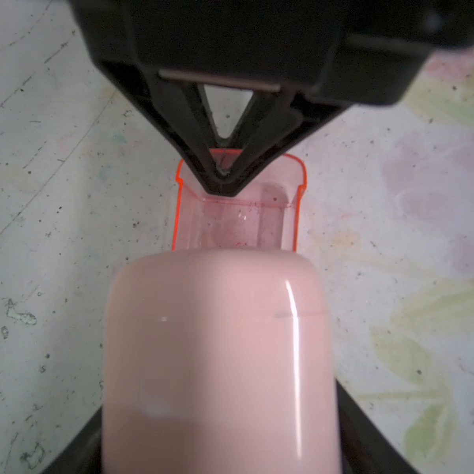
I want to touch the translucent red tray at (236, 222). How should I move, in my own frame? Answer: Right 0.4 centimeters, up 2.8 centimeters and forward 6.6 centimeters.
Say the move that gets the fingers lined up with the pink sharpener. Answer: Left 0.2 centimeters and up 4.3 centimeters.
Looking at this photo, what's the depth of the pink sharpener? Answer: 5.2 centimeters.
